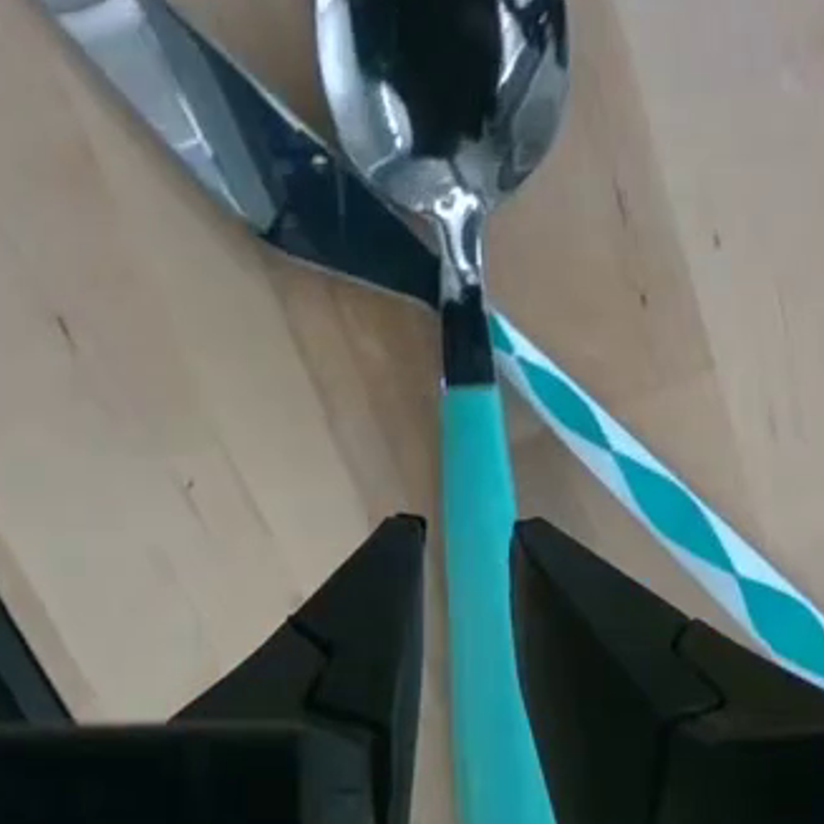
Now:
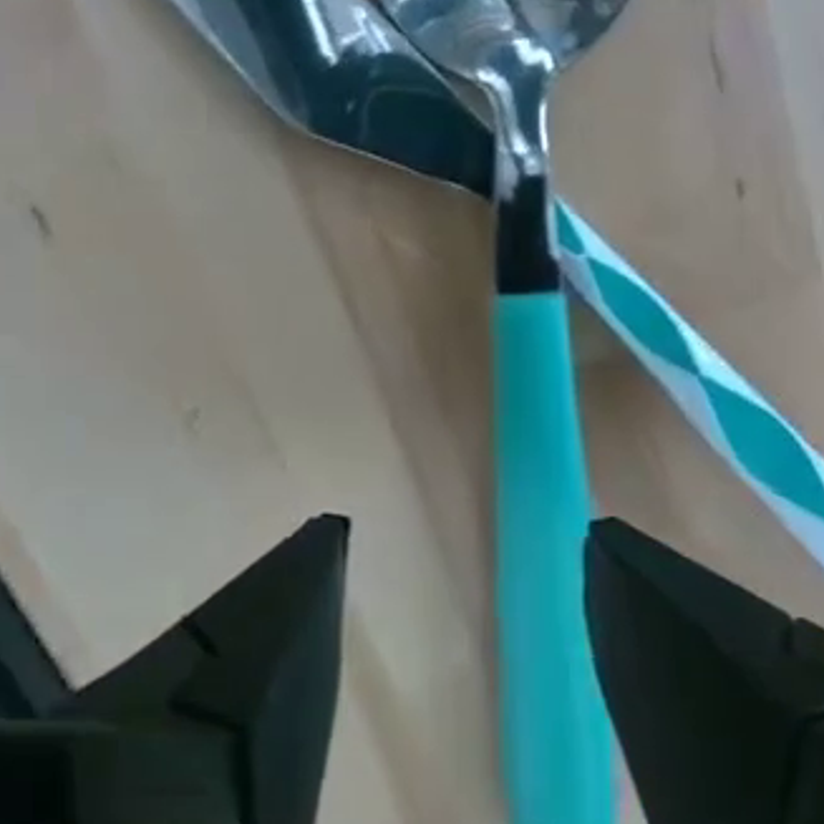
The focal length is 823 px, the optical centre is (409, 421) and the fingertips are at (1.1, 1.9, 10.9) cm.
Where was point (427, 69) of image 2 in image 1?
[385, 208]
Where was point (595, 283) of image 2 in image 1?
[524, 376]
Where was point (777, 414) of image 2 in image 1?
[679, 482]
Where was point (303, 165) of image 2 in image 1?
[284, 280]
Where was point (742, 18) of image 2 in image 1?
[637, 169]
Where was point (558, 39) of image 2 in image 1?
[487, 188]
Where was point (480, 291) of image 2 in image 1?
[429, 381]
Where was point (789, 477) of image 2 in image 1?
[691, 534]
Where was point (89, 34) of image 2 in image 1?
[108, 181]
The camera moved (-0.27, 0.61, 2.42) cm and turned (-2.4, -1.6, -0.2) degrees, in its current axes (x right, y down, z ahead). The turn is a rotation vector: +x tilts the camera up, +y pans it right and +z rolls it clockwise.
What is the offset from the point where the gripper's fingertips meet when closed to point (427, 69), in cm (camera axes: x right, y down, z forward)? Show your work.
Match in image 1: (385, 208)
Lens distortion: small
Corrected for the turn = (385, 208) rotated by (2.4, 1.6, 0.2) degrees = (409, 171)
Disparity in y = 171 - 69 = 102 px
Pixels from centre = 171 - 421 = -250 px
Depth = (focal length * move down - pixels from centre * move ahead) / disparity = (823 * 0.61 - (-250) * 2.42) / 102 = (502.03 - (-605)) / 102 = 1107.03 / 102 = 10.9 cm
Right of the camera = (x - centre x) * depth / focal length = (427 - 409) * 10.9 / 823 = 0.2 cm
Down from the camera = (y - centre y) * depth / focal length = (69 - 421) * 10.9 / 823 = -4.7 cm
Offset = (right, down, depth) - fingertips = (0.2, -4.7, 10.9) - (1.1, 1.9, 10.9) = (-0.9, -6.6, 0.0) cm
Between the fingers? no
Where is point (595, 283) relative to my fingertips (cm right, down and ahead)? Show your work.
Match in image 1: (524, 376)
Lens distortion: small
Corrected for the turn = (524, 376) rotated by (2.4, 1.6, 0.2) degrees = (548, 341)
Disparity in y = 341 - 283 = 58 px
Pixels from centre = 341 - 421 = -80 px
Depth = (focal length * move down - pixels from centre * move ahead) / disparity = (823 * 0.61 - (-80) * 2.42) / 58 = (502.03 - (-193.6)) / 58 = 695.63 / 58 = 12.0 cm
Right of the camera = (x - centre x) * depth / focal length = (595 - 409) * 12.0 / 823 = 2.7 cm
Down from the camera = (y - centre y) * depth / focal length = (283 - 421) * 12.0 / 823 = -2.0 cm
Offset = (right, down, depth) - fingertips = (2.7, -2.0, 12.0) - (1.1, 1.9, 10.9) = (1.6, -3.9, 1.1) cm
Between the fingers? no
